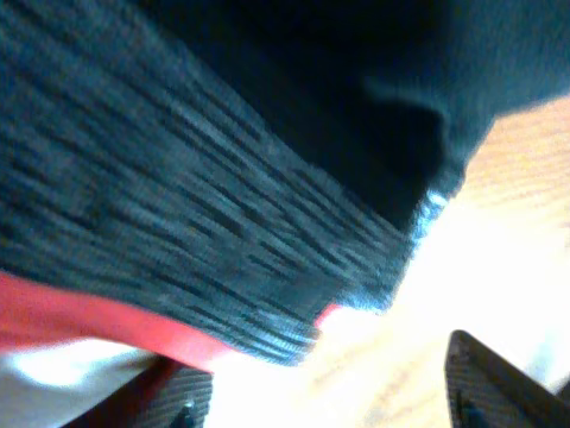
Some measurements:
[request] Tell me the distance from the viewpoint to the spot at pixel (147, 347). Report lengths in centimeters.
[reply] about 8.5 centimeters
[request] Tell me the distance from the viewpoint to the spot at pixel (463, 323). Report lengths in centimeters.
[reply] about 18.3 centimeters
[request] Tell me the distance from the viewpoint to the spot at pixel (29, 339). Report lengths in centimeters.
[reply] about 7.0 centimeters
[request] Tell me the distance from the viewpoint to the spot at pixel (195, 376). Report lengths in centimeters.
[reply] about 9.8 centimeters
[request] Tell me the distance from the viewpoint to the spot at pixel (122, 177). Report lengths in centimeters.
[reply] about 6.7 centimeters
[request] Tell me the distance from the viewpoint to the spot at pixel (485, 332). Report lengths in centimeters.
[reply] about 20.4 centimeters
